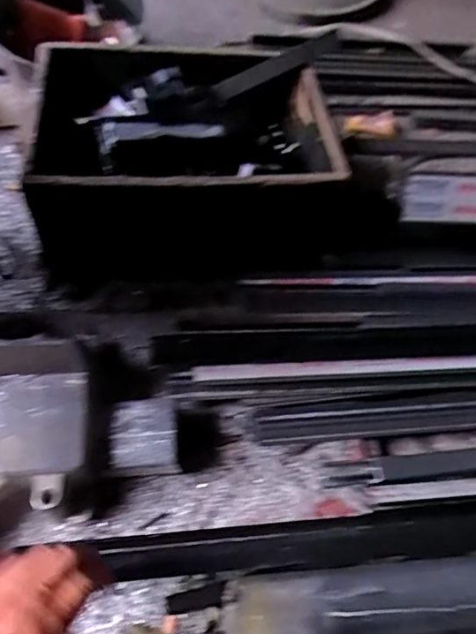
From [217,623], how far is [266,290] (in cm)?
41.3

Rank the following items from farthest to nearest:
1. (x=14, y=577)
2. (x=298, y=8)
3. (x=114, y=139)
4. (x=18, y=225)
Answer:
(x=298, y=8), (x=18, y=225), (x=114, y=139), (x=14, y=577)

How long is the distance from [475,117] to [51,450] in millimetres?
991

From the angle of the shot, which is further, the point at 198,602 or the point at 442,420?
the point at 442,420

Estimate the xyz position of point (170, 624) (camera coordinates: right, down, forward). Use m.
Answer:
(-0.073, 0.332, 0.537)

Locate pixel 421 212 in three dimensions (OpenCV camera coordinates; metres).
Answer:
(0.251, -0.143, 0.689)

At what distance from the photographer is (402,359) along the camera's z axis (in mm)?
653

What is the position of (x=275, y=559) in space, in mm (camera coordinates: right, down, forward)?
(38, 246, 507)

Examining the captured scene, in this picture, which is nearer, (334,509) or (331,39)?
(334,509)

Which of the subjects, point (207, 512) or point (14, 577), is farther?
point (207, 512)

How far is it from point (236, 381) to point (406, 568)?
0.28 metres

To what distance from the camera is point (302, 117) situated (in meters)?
0.80

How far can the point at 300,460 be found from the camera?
2.015 feet

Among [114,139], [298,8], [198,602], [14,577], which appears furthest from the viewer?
[298,8]

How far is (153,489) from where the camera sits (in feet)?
1.89

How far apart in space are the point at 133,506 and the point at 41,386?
171 mm

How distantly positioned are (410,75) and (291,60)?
42.5 centimetres

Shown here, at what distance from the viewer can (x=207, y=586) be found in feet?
1.82

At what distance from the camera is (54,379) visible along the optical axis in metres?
0.55

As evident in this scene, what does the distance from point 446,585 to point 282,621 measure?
18.7 cm

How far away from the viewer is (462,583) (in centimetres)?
53.8

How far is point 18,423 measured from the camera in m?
0.53

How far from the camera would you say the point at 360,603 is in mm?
521
